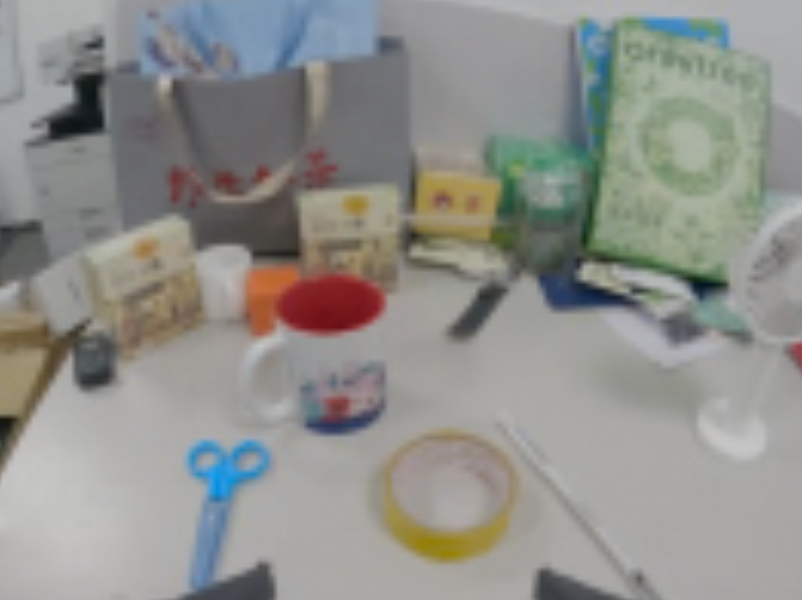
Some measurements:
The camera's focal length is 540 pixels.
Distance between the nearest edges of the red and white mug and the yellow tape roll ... 1.8 inches
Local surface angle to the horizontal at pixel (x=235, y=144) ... 84°
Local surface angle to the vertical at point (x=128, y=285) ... 1°
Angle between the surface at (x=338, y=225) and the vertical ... 0°
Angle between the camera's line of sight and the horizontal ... 32°
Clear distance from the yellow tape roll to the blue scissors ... 3.6 inches
